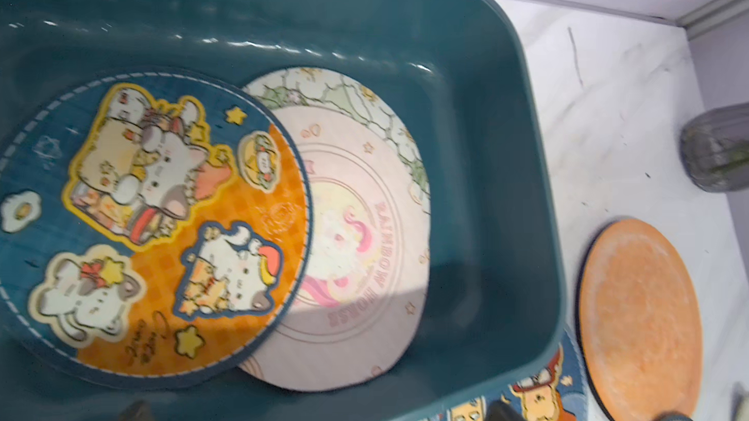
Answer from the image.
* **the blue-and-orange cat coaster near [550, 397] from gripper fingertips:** 0.306 metres
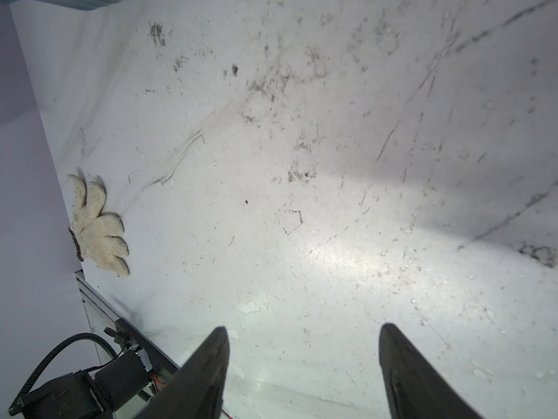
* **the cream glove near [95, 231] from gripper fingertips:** 0.448 metres
